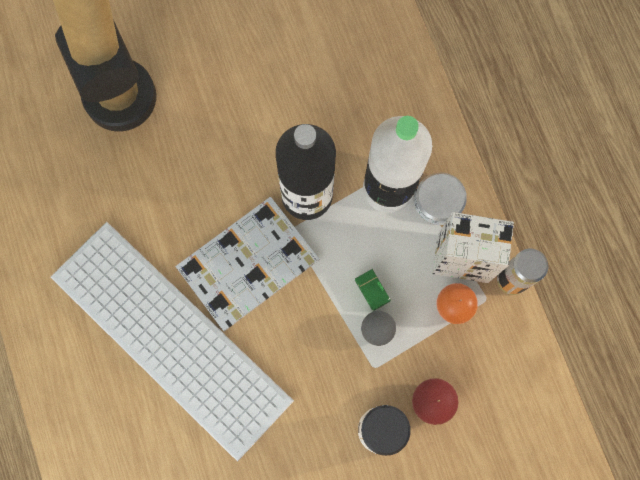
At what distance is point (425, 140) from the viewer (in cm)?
122.9

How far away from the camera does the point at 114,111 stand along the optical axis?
57.89 inches

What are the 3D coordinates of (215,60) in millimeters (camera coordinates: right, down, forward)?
(-185, -318, 1529)

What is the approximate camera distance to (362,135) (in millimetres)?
1501

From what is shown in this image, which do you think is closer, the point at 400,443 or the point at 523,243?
the point at 400,443

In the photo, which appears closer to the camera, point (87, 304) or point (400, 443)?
point (400, 443)

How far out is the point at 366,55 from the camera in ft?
5.029

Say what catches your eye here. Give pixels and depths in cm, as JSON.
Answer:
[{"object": "can", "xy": [384, 430], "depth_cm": 128.7}, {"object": "book", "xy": [247, 263], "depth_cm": 144.0}]

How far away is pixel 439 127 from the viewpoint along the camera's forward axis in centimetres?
150.5

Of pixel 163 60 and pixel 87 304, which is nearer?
pixel 87 304

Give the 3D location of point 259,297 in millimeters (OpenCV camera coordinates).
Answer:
(-100, 95, 1428)

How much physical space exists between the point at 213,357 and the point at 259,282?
0.144m

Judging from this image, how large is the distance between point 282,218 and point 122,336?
32.7cm

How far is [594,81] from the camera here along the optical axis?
2288 millimetres

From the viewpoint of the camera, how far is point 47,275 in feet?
4.740

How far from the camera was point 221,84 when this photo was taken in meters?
1.519

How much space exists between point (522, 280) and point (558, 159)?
1.010 m

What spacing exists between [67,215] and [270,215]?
1.134 feet
